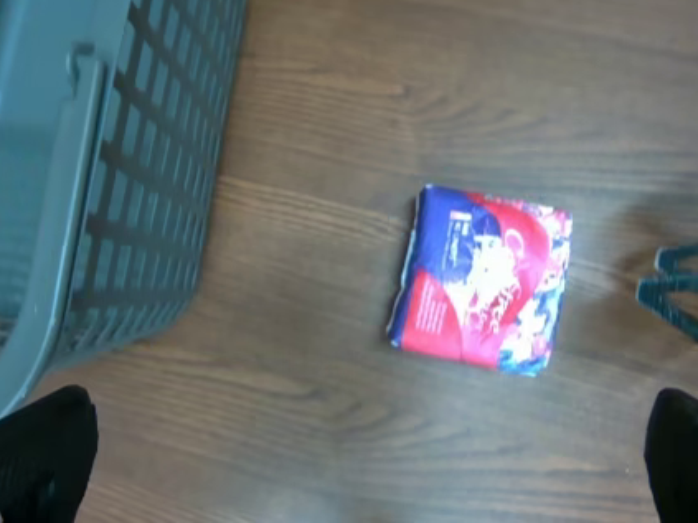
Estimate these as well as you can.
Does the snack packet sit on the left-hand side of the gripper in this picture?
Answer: No
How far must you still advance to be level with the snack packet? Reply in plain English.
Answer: I'd say 0.280 meters.
